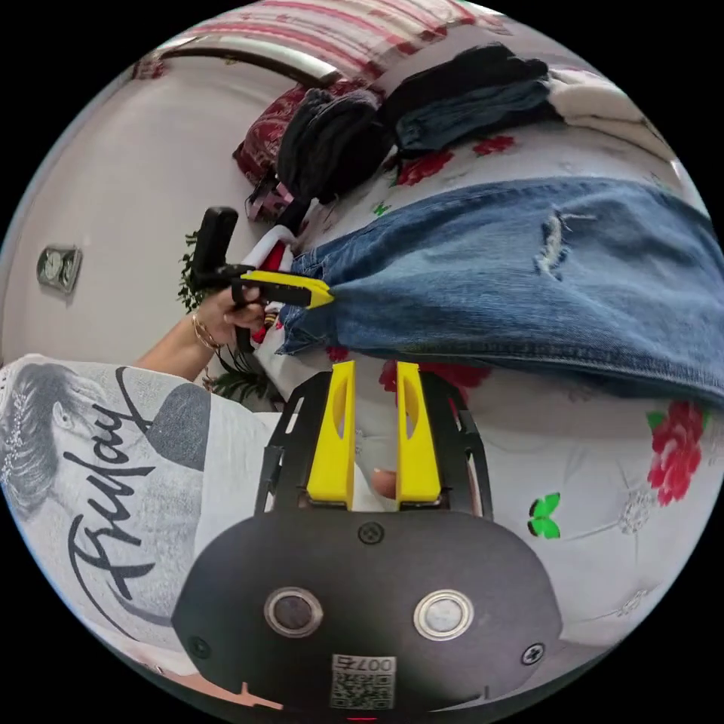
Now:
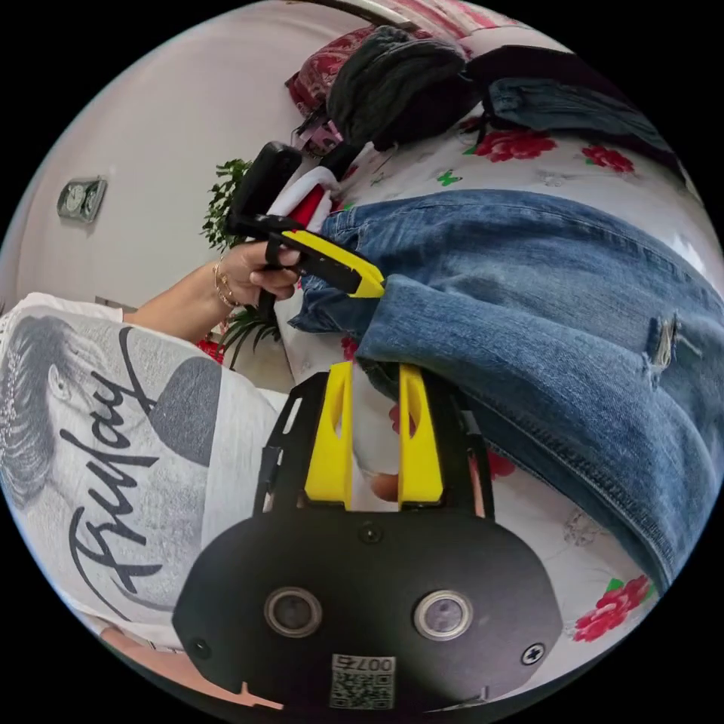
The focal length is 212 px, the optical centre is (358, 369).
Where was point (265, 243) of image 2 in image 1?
moved
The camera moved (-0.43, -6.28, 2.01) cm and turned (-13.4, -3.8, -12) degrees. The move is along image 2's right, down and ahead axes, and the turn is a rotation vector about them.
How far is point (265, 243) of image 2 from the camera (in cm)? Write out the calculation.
In image 1: it moved, so can't triangulate
Depth ≈ 16.4 cm
